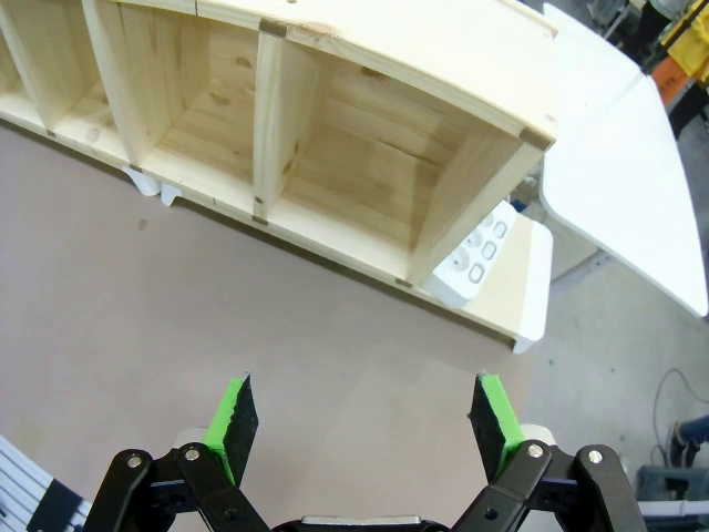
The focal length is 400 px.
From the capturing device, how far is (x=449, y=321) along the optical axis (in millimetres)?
546

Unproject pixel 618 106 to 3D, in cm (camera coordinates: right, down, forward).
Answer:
(84.7, -54.4, 101.2)

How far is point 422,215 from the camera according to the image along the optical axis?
51.9 cm

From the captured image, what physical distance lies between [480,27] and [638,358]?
85.87 inches

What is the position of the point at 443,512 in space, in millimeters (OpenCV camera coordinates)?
(113, 299, 441)

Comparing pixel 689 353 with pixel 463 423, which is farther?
pixel 689 353

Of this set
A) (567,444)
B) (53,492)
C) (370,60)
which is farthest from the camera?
(567,444)

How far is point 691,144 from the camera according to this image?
2.962 meters

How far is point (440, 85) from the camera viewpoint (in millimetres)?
235

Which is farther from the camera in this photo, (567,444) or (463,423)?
(567,444)

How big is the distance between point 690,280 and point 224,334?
107.4 centimetres

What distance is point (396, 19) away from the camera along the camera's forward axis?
250 millimetres

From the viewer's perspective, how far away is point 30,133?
50.4 centimetres

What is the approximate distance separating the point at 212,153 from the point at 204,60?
0.142m

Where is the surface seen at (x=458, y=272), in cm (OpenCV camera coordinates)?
(12.4, -0.5, 47.3)

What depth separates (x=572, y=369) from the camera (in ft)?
5.348

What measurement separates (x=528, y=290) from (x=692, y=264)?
72.0 cm

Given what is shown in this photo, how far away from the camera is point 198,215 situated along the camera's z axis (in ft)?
1.719

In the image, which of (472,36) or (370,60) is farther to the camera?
(472,36)

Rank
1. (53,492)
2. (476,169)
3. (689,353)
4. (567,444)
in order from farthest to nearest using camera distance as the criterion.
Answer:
(689,353) > (567,444) > (53,492) > (476,169)

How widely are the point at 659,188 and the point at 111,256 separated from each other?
50.55 inches

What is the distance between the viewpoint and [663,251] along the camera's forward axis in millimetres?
782

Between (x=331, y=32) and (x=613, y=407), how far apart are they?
2044 mm
